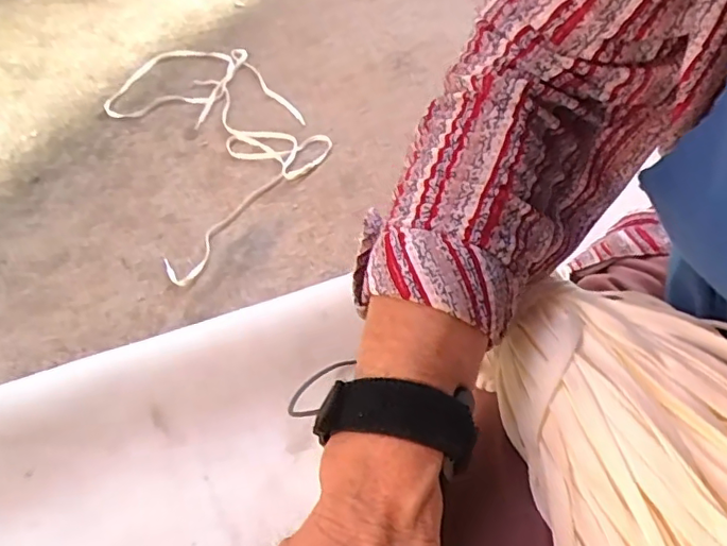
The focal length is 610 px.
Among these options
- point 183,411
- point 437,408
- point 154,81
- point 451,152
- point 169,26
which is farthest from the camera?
point 169,26

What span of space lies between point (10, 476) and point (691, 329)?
27.92 inches

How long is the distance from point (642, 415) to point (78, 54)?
4.735ft

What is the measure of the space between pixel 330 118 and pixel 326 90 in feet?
0.277

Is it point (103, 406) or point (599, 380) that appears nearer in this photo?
point (599, 380)

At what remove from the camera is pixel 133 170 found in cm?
103.7

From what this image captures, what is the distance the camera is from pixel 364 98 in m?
1.113

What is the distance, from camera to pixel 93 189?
1.012 m

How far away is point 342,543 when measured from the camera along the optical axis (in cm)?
20.6

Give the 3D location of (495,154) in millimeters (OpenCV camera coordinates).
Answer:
(53, -48, 246)

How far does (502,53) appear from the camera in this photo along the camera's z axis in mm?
251

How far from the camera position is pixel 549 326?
279mm

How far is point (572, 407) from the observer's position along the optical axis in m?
0.259

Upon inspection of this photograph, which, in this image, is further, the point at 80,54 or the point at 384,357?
the point at 80,54

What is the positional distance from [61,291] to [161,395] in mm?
299

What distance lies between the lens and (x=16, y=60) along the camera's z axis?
135.0 cm

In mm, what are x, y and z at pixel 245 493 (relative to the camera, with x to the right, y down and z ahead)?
(-129, 240, 661)

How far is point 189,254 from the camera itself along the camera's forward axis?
0.896 meters

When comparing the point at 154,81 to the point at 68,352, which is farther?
the point at 154,81

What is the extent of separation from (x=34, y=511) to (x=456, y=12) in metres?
1.158

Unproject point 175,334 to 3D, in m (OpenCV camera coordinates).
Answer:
(-0.229, 0.074, 0.739)

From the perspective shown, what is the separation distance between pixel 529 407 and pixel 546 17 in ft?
0.536

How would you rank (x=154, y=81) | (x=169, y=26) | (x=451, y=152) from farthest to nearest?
(x=169, y=26) → (x=154, y=81) → (x=451, y=152)
